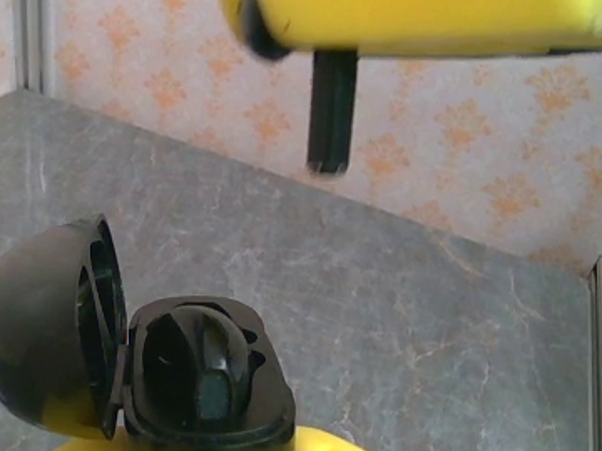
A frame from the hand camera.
Q1. Find the depth of the black earbud at (333, 117).
A1. 3.7 in.

Q2. So how far away from us is the open black case at (198, 385) in this picture?
A2. 2.7 in.

Q3. Based on this photo, what's the distance between the open black case at (198, 385) and the black earbud at (333, 117)?
A3. 1.7 in.

Q4. Is point (300, 410) out past 30 in from the camera? (yes/no)
A4. No.

Q5. Range to point (576, 231)?
A5. 29.0 in.

Q6. How far away from the viewer does point (326, 425) sit?
A6. 18.4 in.

Q7. Estimate the distance between the camera and point (340, 124).
A7. 3.7 in.

Q8. Could you estimate how far point (522, 32) is from the camera?
A8. 3.1 in.

